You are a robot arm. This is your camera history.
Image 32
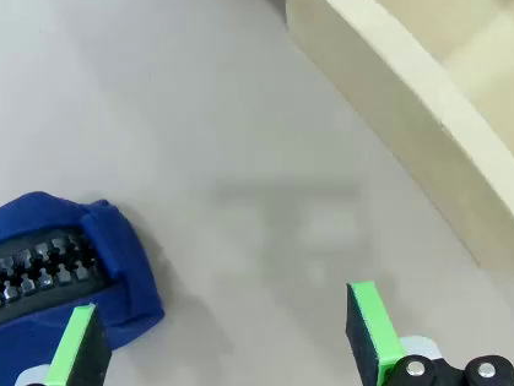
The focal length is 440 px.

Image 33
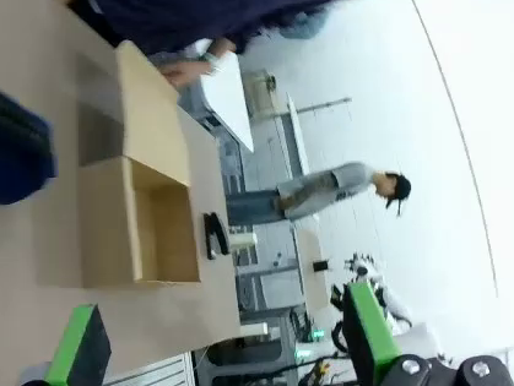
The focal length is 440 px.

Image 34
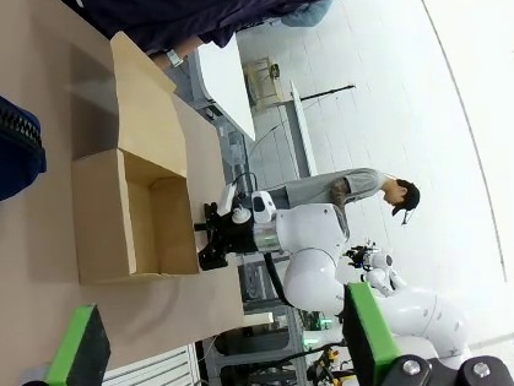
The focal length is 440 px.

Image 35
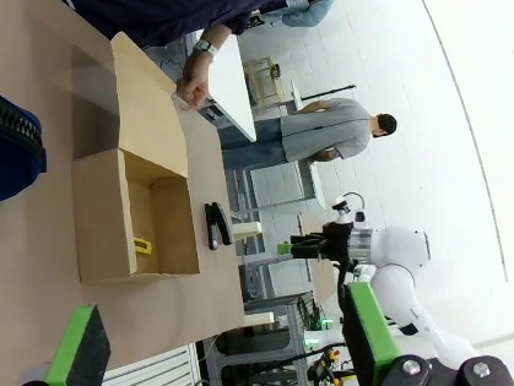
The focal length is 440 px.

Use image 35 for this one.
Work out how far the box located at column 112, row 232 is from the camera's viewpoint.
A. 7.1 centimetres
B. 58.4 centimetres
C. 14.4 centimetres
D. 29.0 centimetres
B
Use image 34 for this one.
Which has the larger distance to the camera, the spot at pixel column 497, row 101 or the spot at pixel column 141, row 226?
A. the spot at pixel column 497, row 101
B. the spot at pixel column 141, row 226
A
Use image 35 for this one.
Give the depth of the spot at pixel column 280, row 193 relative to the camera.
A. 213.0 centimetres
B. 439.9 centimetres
B
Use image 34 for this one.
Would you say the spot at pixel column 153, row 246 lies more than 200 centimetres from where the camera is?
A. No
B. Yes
A
